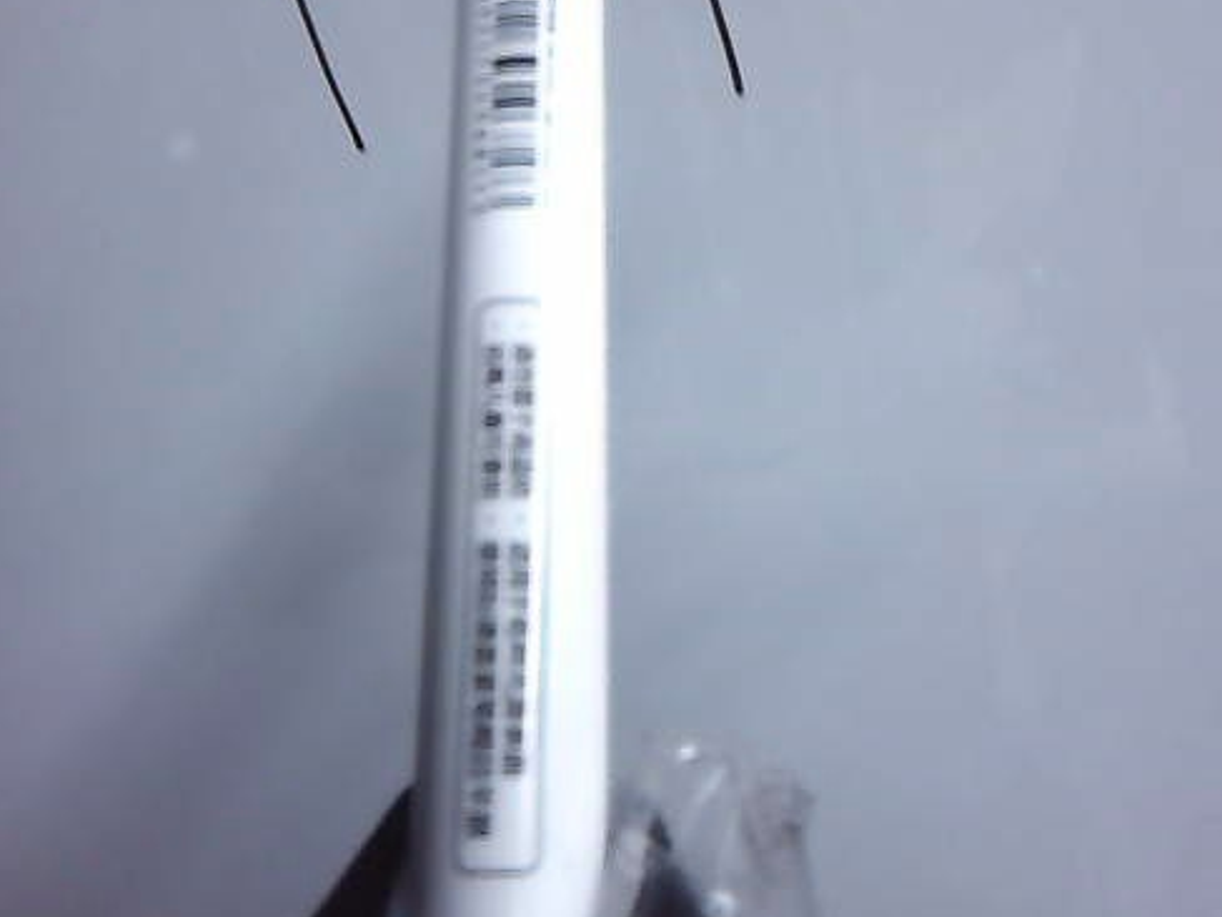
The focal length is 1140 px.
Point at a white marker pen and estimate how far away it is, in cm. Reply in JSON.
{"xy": [507, 820], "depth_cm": 8.1}
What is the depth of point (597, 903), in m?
0.081
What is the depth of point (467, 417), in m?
0.093
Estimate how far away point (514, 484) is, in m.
0.090
